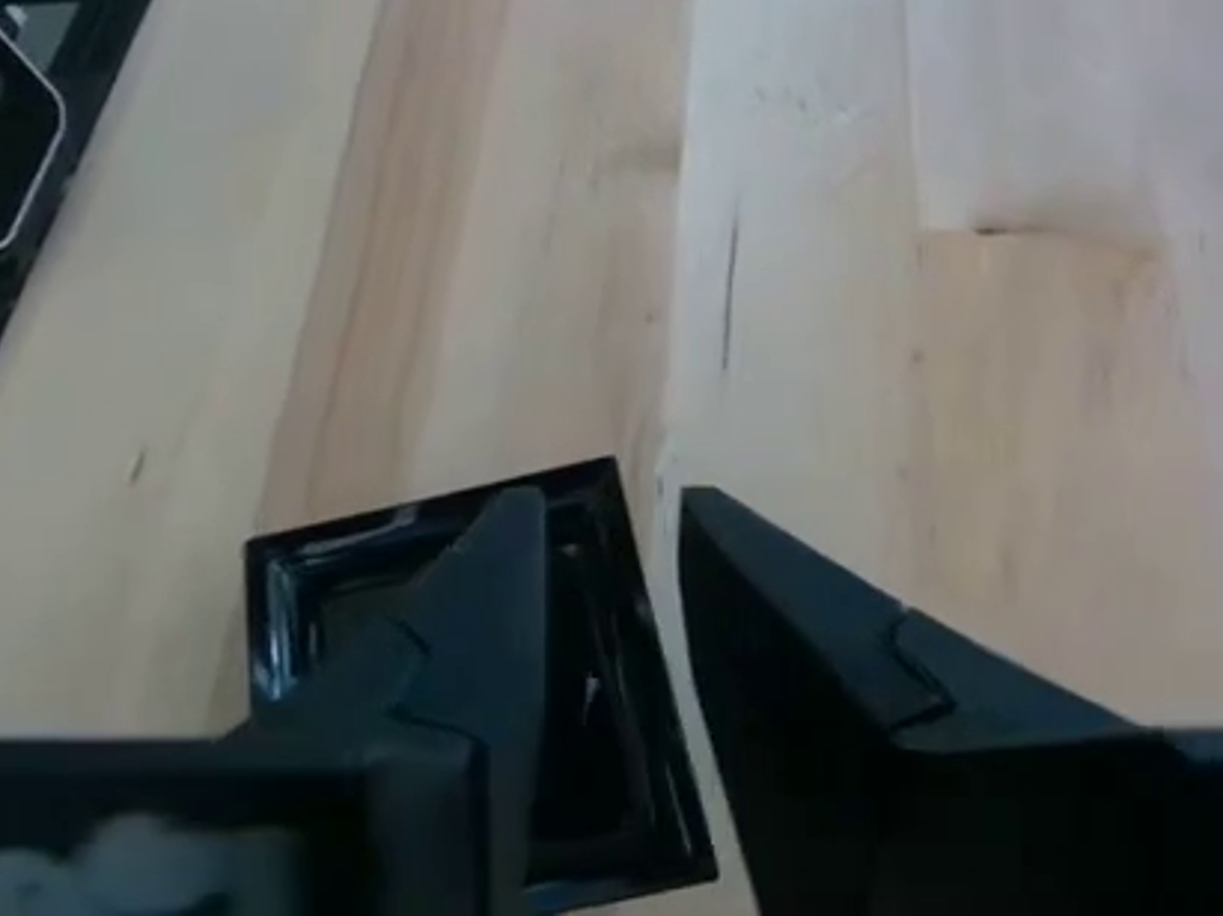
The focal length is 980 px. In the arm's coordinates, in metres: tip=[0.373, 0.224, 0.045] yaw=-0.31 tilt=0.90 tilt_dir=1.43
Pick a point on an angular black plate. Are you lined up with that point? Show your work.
Angular black plate: pixel (620, 837)
Spot straight below the gripper: (668, 636)
Error right in the image ~ -0.008 m
Error up in the image ~ -0.027 m
Image right, in the arm's axes = (cos(yaw), sin(yaw)) = (cos(-0.31), sin(-0.31)) = (0.952, -0.305)
Image up, in the arm's axes = (-sin(yaw), cos(yaw)) = (0.305, 0.952)
Move = error right * image right + error up * image up = -0.008 * (0.952, -0.305) + (-0.027) * (0.305, 0.952) = (-0.016, -0.023) m
Target = tip + move = (0.373, 0.224) + (-0.016, -0.023) = (0.357, 0.201) m
Distance to move = sqrt((-0.016)**2 + (-0.023)**2) = 0.028 m
Lined up (within 0.02 m)? 0.028 >= 0.02, so no
